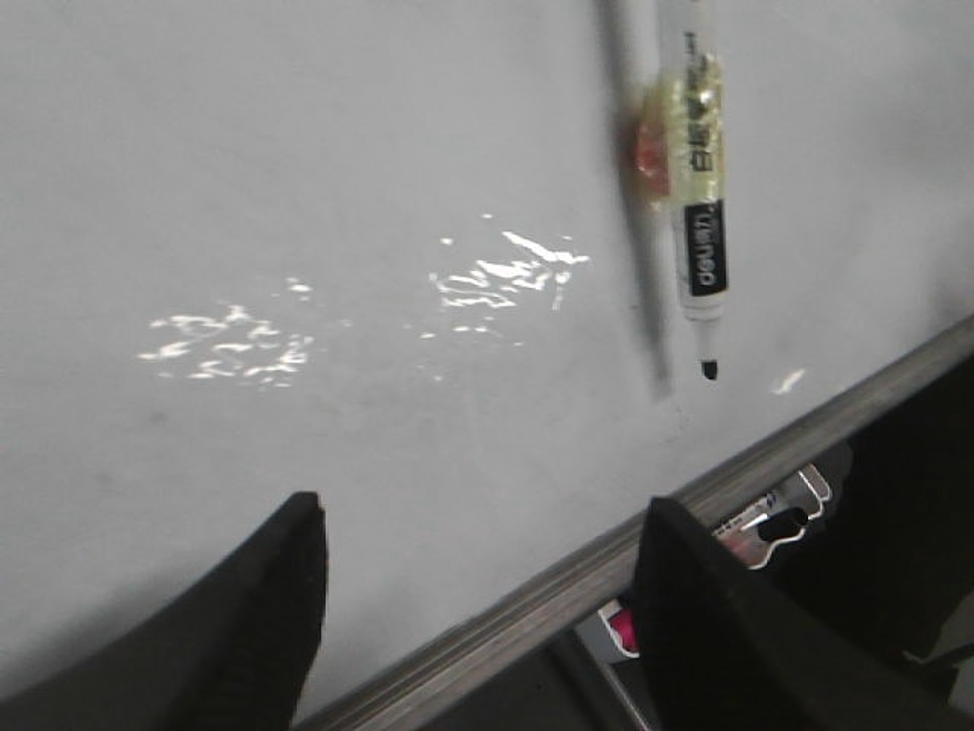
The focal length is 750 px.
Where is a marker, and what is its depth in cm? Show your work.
Location: (685, 105)
Opposite edges: (654, 191), (722, 189)
Apparent size = √((722 − 654)² + (191 − 189)²) = 68 px
Actual size ≈ 2.0 cm
Depth = focal length × actual size ÷ apparent size = 750 × 2.0 ÷ 68 = 22.1 cm
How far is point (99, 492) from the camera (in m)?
0.16
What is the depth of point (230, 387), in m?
0.18
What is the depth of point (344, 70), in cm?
18.3
